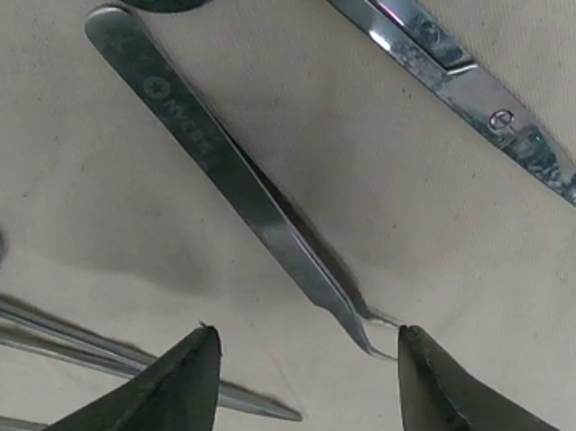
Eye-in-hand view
**What's the camera depth reading for the spot at (366,313)? (Unit: cm)**
17.0 centimeters or so.

**Can you tell if the spot at (494,106) is more than 30 centimeters away from the camera? (Y/N)**
N

**Please report the distance between the lens and the spot at (193,100). (Unit: cm)**
12.2 centimeters from the camera.

**What's the z-distance of the spot at (366,141) from the camera? (Unit: cm)**
Somewhere near 13.2 centimeters.

**Is the camera more than 10 centimeters away from the spot at (8,399)? (Y/N)**
Y

**How far back from the lens is the spot at (345,220)? (Unit: cm)**
Looks like 14.6 centimeters.

**Tell me the distance between the spot at (345,220) and the spot at (366,313). (Unit: cm)**
3.5 centimeters

